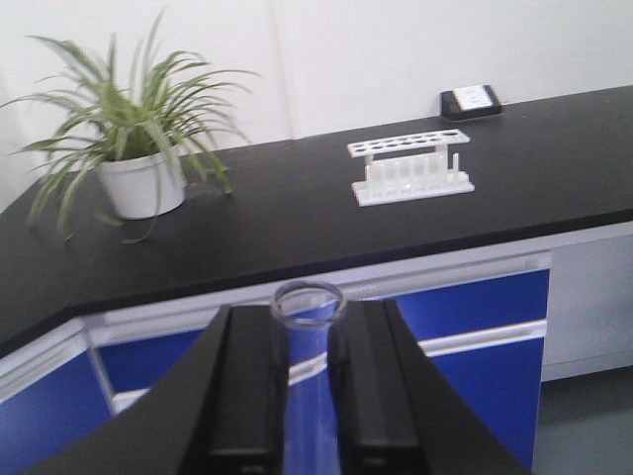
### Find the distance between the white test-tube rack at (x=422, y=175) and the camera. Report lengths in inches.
36.9 in

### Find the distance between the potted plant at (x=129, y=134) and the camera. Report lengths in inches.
36.3 in

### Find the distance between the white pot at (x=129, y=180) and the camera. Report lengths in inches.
37.1 in

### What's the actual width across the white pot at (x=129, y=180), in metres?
0.146 m

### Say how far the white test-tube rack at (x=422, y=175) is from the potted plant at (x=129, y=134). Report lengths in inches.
22.1 in

